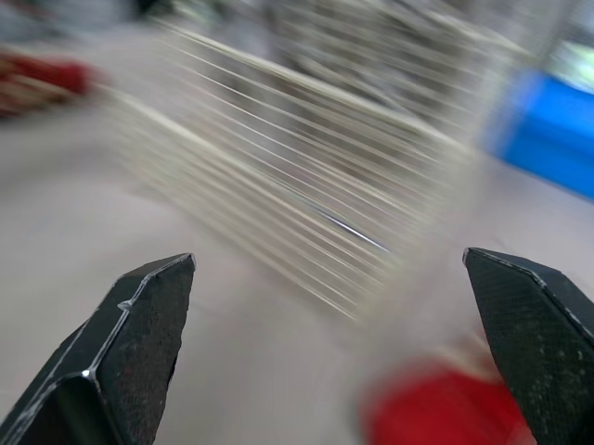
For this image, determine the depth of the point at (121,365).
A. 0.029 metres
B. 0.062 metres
B
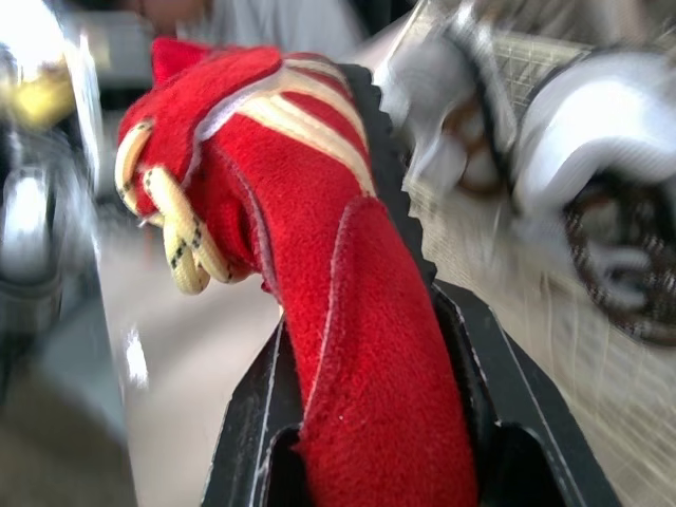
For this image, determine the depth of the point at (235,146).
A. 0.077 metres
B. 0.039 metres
A
